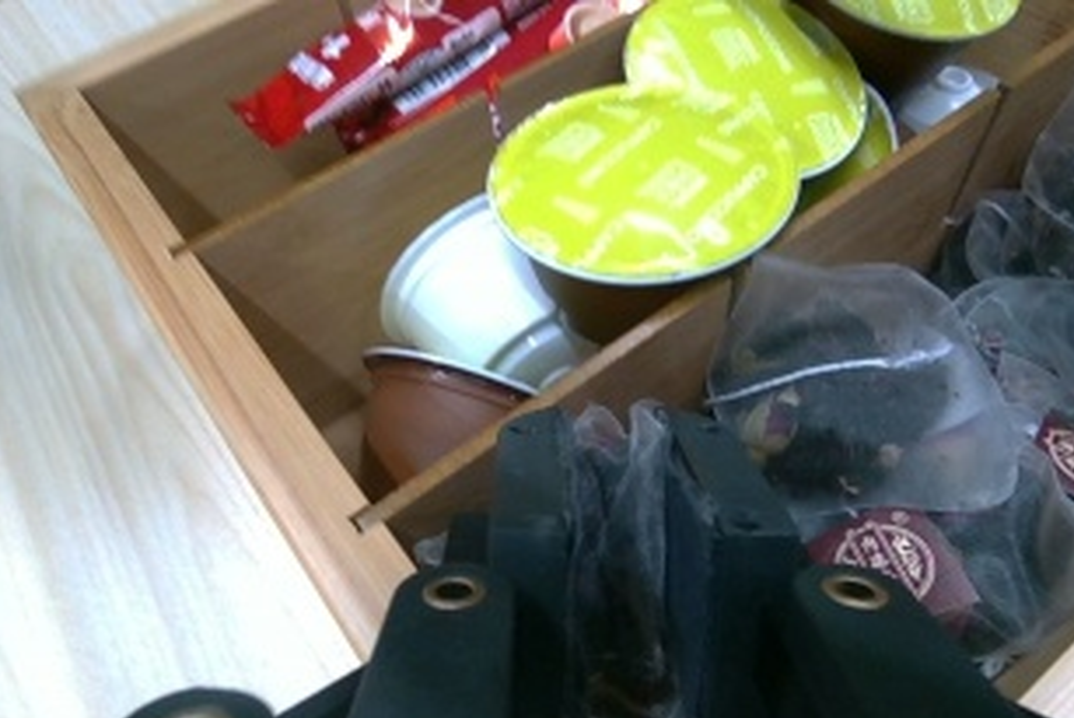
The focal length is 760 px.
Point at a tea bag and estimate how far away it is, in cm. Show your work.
Pixel: (855, 394)
Endpoints: (854, 267), (864, 505)
Size in pixels = √((864 − 854)² + (505 − 267)²) = 238 px
True size ≈ 3.9 cm
Depth = focal length × true size / size in pixels = 760 × 3.9 / 238 = 12.5 cm
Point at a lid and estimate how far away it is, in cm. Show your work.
Pixel: (641, 183)
Endpoints: (488, 183), (799, 183)
Size in pixels = 799 − 488 = 311 px
True size ≈ 5.3 cm
Depth = focal length × true size / size in pixels = 760 × 5.3 / 311 = 13.0 cm
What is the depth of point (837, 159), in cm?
15.5
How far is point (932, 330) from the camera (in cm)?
12.5
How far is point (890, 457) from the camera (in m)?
0.125
